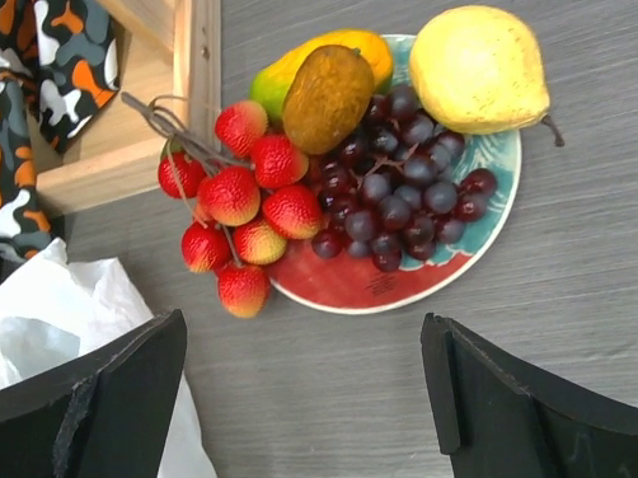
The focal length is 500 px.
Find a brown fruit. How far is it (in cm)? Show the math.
Position in the image: (332, 85)
Edges: (302, 149), (352, 50)
Size in pixels = √((352 - 302)² + (149 - 50)²) = 111 px
Physical size ≈ 6.5 cm
Distance from the camera = focal length · physical size / size in pixels = 500 · 6.5 / 111 = 29.3 cm
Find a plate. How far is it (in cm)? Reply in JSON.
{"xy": [341, 285], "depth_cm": 34.8}
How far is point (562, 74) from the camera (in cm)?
34.7
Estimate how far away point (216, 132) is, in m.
0.34
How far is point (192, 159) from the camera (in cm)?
37.5
